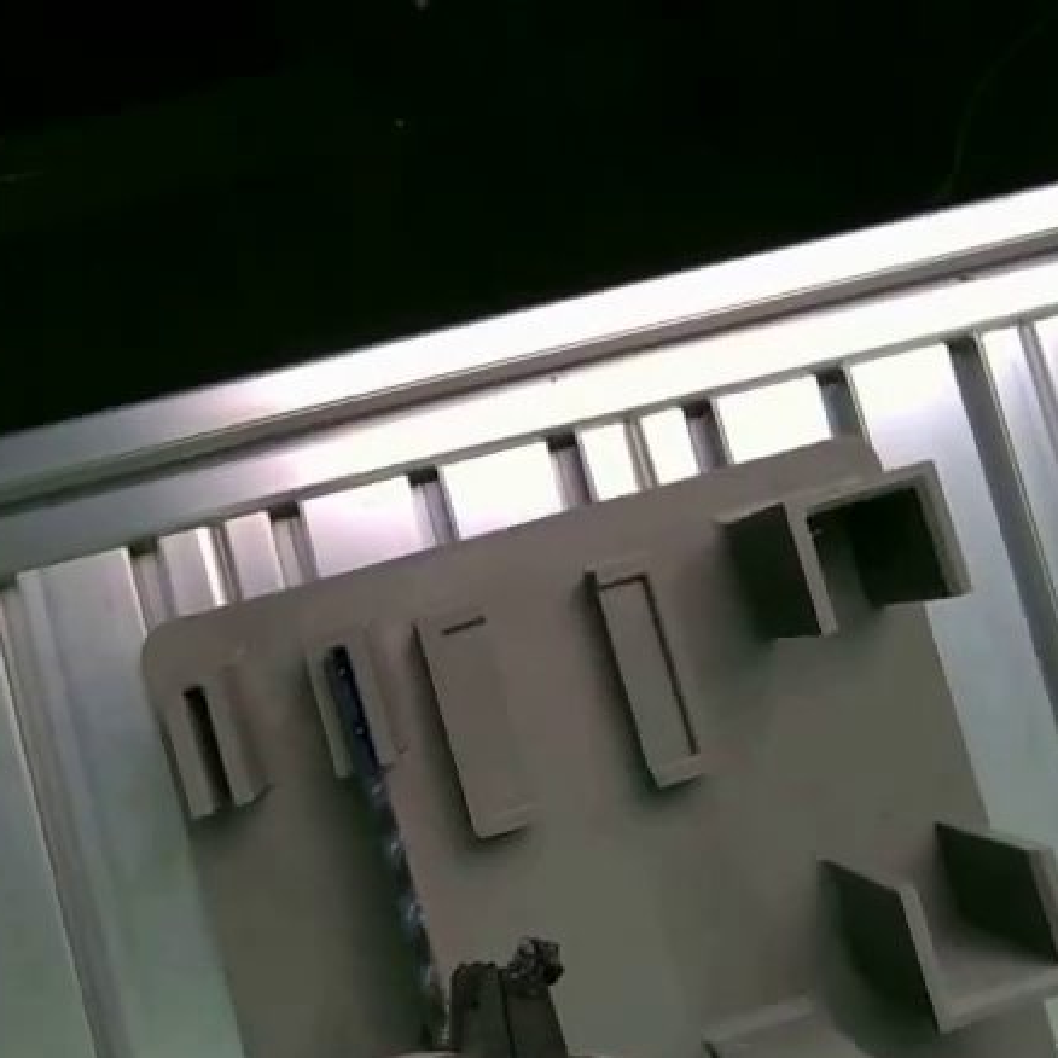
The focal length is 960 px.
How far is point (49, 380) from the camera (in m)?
1.029
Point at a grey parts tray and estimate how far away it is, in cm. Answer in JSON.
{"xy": [658, 718], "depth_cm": 24.5}
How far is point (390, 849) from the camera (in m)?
0.245
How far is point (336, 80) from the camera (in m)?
1.058
